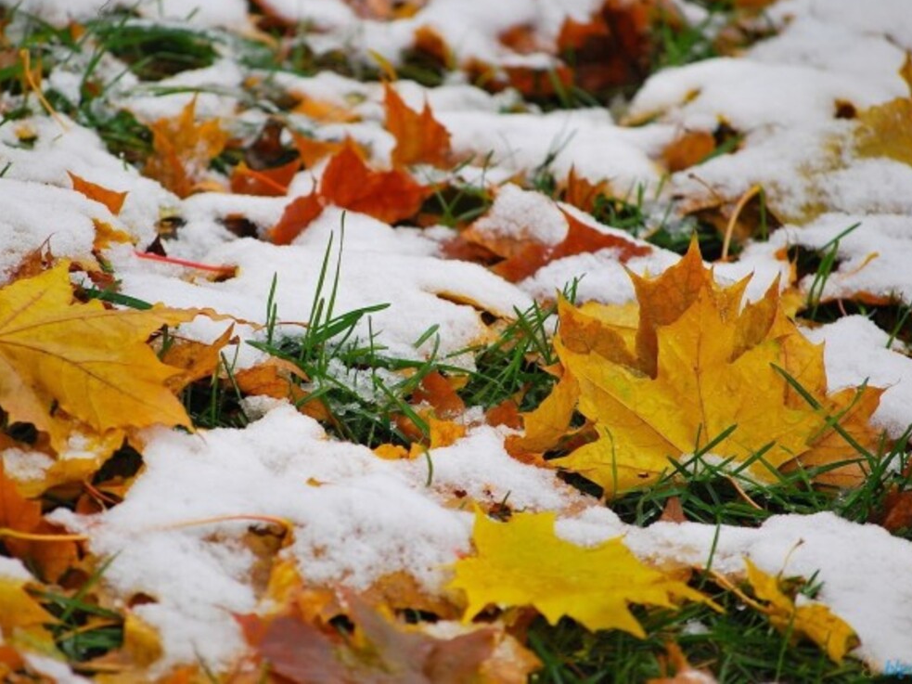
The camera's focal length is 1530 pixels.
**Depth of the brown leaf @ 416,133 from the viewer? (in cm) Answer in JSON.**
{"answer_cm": 103.9}

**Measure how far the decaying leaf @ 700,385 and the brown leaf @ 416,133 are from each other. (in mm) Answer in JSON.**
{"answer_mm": 342}

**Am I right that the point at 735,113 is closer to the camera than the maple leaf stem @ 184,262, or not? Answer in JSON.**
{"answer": false}

